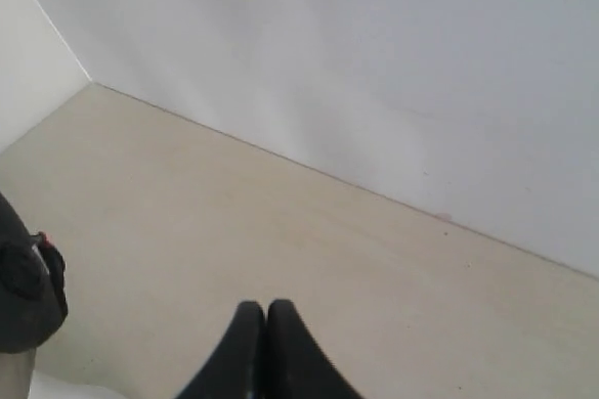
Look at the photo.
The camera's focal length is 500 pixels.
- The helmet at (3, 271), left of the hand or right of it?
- Left.
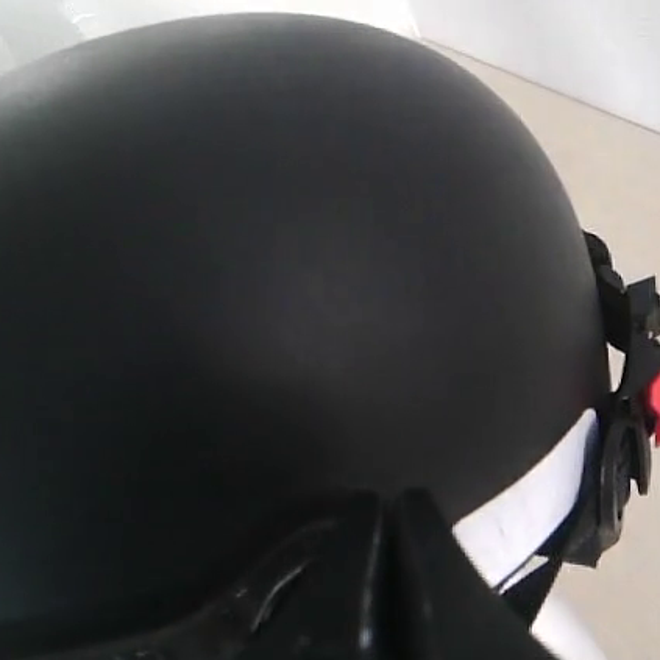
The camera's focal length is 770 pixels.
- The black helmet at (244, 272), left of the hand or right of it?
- Left.
